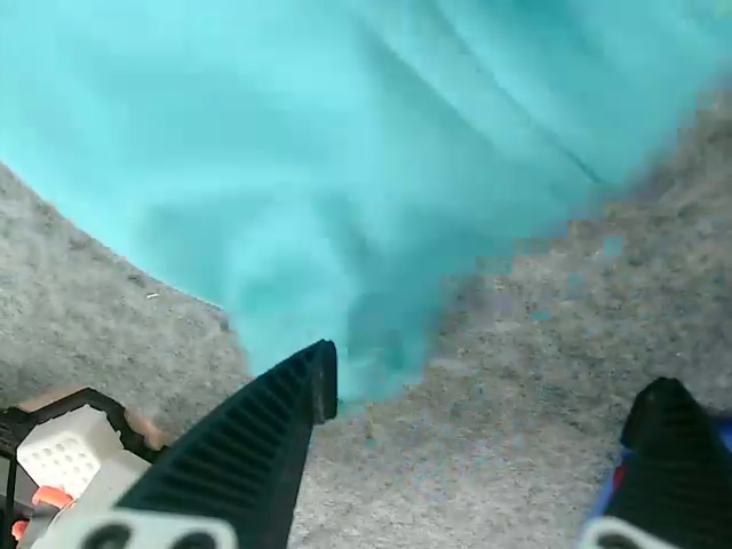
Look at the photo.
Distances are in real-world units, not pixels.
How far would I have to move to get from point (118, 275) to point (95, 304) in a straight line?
2.2 cm
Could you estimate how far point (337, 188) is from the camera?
14.3 cm
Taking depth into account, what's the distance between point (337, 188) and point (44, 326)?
14.5 cm
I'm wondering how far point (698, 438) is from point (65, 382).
23.8 cm
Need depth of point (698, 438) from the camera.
9.2 cm
